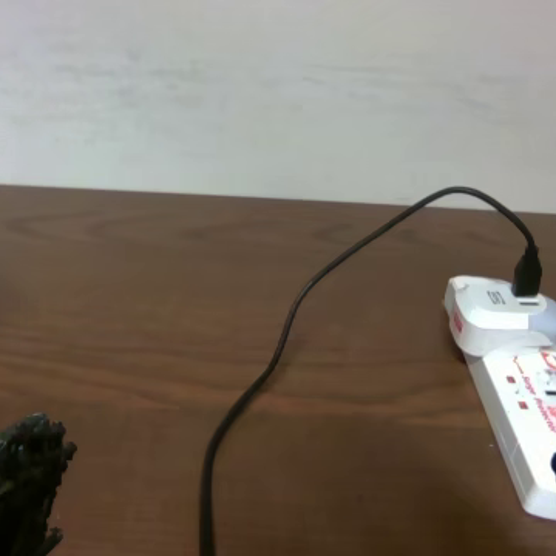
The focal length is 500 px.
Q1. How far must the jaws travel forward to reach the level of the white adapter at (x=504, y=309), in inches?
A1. 8.8 in

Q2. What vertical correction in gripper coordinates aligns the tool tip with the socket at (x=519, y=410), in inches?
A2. down: 4.9 in

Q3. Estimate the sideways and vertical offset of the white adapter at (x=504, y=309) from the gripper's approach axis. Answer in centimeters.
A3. right: 13.6 cm, down: 8.9 cm

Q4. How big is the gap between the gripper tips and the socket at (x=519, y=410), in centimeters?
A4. 24.7 cm

